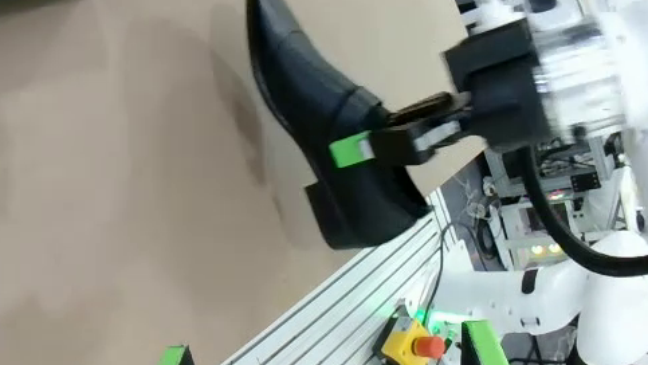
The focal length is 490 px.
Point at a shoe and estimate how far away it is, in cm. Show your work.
Pixel: (366, 203)
Opposite edges: (285, 127), (366, 91)
Span in pixels = sqrt((366 - 285)^2 + (127 - 91)^2) = 89 px
Real span: about 8.1 cm
Depth = focal length * real span / span in pixels = 490 * 8.1 / 89 = 44.6 cm
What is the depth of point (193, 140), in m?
0.446
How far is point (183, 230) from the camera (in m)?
0.428
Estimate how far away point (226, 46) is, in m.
0.482
